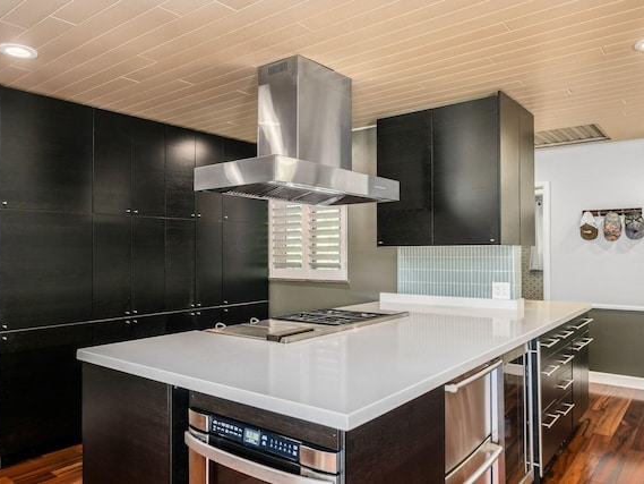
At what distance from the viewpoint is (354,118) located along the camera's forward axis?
371 centimetres

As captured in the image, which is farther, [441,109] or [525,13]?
[441,109]

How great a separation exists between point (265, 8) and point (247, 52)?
470mm

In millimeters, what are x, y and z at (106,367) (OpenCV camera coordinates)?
(-817, 477, 1846)

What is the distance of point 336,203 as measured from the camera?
3.02 m

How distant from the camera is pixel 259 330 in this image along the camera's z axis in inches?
93.5

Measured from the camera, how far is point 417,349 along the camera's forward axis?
1994mm

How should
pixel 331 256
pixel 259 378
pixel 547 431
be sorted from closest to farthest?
pixel 259 378, pixel 547 431, pixel 331 256

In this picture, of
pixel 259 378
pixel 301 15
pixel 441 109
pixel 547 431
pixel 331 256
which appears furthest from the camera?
pixel 331 256

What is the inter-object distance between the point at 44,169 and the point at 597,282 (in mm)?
4708

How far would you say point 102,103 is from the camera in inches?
130

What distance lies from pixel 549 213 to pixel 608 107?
65.0 inches

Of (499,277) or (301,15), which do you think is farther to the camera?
(499,277)

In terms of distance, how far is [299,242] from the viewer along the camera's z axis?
451cm

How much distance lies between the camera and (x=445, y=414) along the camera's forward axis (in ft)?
5.71

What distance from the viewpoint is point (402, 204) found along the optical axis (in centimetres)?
352

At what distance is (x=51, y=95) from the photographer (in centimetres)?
311

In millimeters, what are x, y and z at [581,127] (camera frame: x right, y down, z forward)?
(2108, -930, 4058)

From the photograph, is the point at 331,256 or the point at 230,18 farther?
the point at 331,256

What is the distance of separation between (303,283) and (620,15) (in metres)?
3.09

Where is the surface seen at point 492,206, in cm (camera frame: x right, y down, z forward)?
(108, -22, 313)

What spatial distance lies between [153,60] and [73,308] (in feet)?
5.64

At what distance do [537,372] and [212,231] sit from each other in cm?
271
